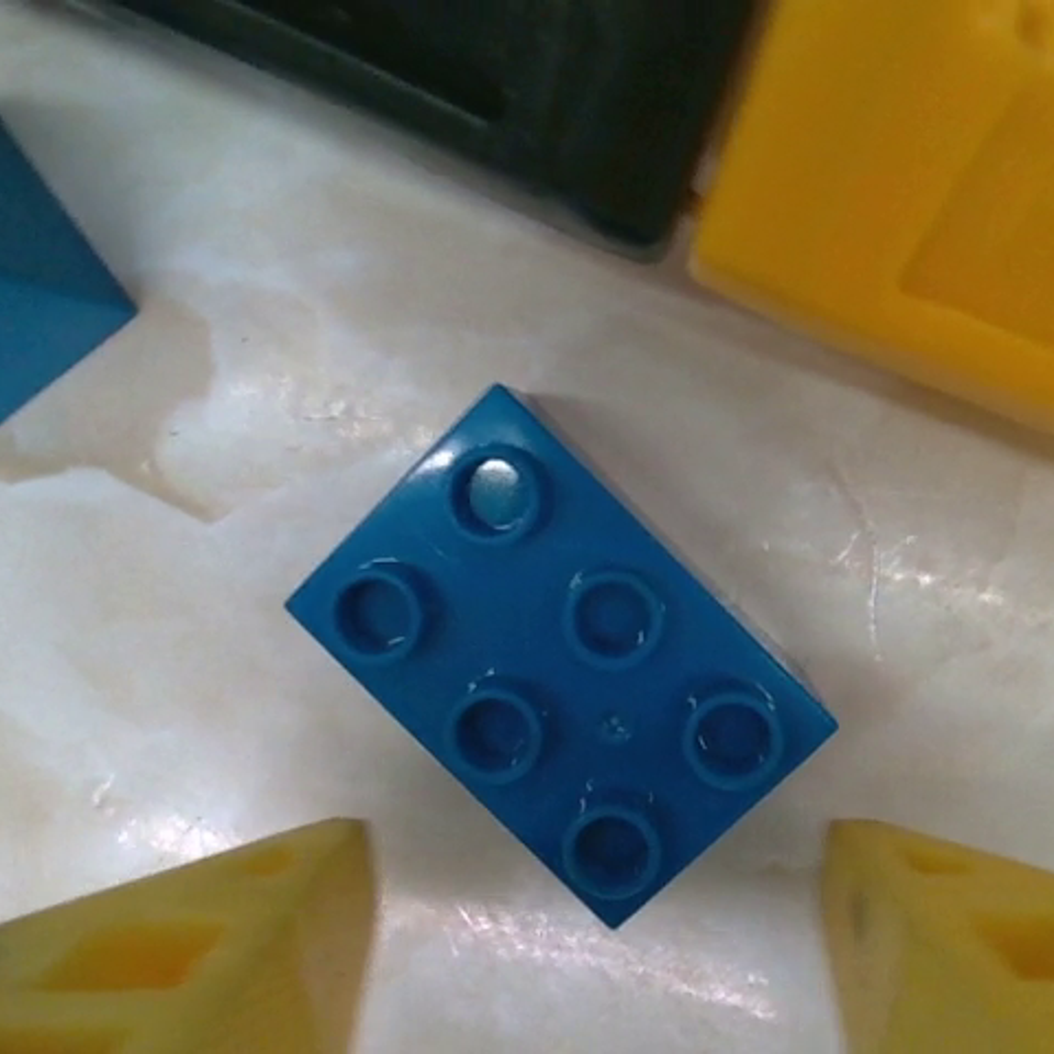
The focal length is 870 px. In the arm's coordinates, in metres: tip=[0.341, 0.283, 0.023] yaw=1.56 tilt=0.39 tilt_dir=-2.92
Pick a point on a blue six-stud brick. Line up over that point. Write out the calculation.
Blue six-stud brick: at (561, 681)
Where the gripper would land: (598, 862)
Error right in the image ≈ -0.002 m
Error up in the image ≈ 0.022 m
Image right, in the arm's axes = (cos(yaw), sin(yaw)) = (cos(1.56), sin(1.56)) = (0.011, 1.000)
Image up, in the arm's axes = (-sin(yaw), cos(yaw)) = (-1.000, 0.011)
Move = error right · image right + error up · image up = -0.002 · (0.011, 1.000) + 0.022 · (-1.000, 0.011) = (-0.022, -0.002) m
Goal = tip + move = (0.341, 0.283) + (-0.022, -0.002) = (0.319, 0.281) m
Distance to move = √((-0.022)² + (-0.002)²) = 0.022 m
Lined up already (within 0.02 m)? 0.022 ≥ 0.02, so no
